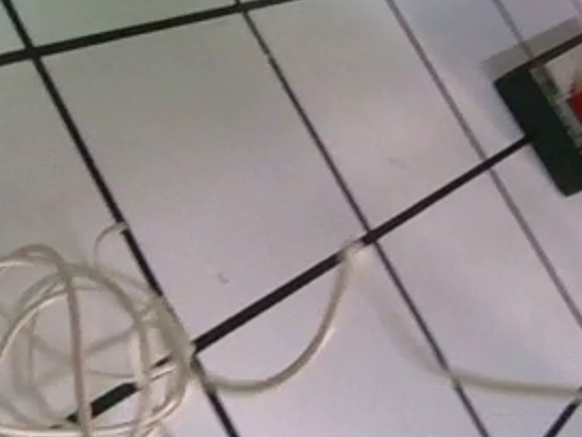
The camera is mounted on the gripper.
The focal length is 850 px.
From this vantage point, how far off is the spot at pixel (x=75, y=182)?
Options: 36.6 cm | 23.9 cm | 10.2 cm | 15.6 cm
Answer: 23.9 cm
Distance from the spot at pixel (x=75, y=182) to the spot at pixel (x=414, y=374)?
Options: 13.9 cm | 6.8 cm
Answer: 13.9 cm
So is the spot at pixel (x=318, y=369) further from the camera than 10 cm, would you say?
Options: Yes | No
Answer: Yes
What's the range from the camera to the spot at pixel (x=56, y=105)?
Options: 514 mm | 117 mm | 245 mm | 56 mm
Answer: 245 mm
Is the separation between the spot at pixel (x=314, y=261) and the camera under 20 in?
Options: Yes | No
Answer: Yes
